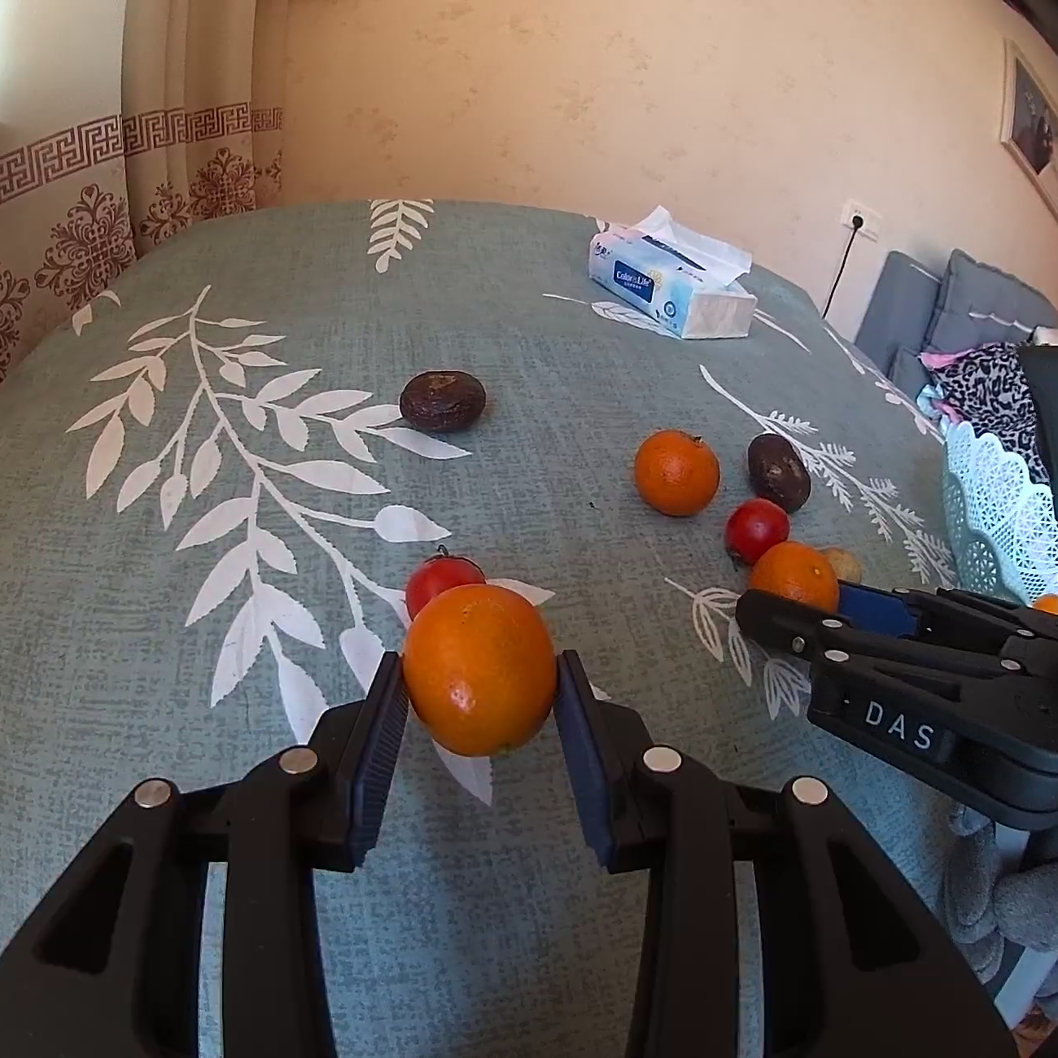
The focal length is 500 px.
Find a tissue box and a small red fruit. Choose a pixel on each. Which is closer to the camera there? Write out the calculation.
Tissue box: pixel (636, 266), depth ≈ 34.0 cm
Small red fruit: pixel (442, 570), depth ≈ 15.2 cm
Compare the depths: 15.2 < 34.0
Answer: small red fruit
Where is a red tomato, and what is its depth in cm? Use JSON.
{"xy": [758, 523], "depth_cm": 18.5}
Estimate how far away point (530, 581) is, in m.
0.179
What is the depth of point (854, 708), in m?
0.089
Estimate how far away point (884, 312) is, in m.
1.060
